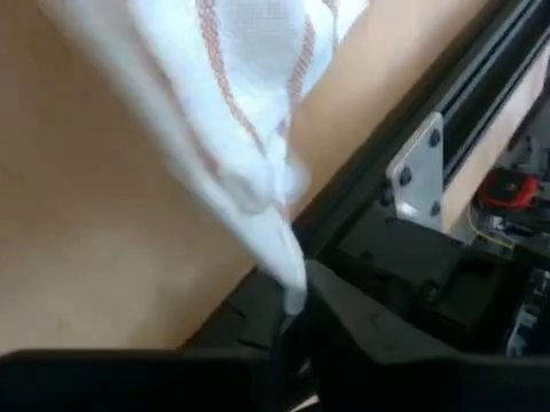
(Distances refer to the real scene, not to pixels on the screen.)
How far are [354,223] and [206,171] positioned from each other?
8.4 cm

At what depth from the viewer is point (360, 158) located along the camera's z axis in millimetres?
190

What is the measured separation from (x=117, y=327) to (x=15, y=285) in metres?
0.039

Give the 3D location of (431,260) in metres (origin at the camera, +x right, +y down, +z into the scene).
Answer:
(0.055, 0.019, 0.133)

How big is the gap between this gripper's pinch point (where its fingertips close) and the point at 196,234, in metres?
0.047

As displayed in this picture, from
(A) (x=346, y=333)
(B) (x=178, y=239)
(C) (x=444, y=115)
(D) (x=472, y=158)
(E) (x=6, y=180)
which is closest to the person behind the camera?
(A) (x=346, y=333)

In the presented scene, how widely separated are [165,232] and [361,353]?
0.087 m

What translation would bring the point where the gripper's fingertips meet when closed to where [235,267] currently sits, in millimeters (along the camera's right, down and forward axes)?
(-23, 8, 53)

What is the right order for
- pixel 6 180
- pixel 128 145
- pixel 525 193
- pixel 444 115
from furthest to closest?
pixel 525 193 → pixel 444 115 → pixel 128 145 → pixel 6 180

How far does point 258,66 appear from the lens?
3.58 inches

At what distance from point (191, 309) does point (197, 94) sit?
0.100 metres

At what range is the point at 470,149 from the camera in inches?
10.25

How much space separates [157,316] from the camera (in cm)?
13.8

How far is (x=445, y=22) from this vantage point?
0.230 meters

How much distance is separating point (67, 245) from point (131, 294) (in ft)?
0.102

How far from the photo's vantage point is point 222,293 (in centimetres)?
16.2

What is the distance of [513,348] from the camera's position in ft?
0.383

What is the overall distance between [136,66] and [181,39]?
11mm

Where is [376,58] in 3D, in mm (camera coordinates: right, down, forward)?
(51, -75, 191)

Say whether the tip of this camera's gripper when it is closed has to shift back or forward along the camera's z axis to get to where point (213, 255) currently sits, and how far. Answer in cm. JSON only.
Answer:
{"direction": "forward", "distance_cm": 4.1}

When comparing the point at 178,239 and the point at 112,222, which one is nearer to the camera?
the point at 112,222

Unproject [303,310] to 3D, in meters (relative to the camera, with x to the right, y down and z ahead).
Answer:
(0.007, 0.027, 0.095)

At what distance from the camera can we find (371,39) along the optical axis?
18.3 cm

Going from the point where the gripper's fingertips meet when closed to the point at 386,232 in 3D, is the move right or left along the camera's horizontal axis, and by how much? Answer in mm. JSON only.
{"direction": "right", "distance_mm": 37}

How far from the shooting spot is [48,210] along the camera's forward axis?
98 millimetres

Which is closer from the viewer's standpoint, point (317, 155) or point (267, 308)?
point (267, 308)

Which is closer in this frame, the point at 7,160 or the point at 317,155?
the point at 7,160
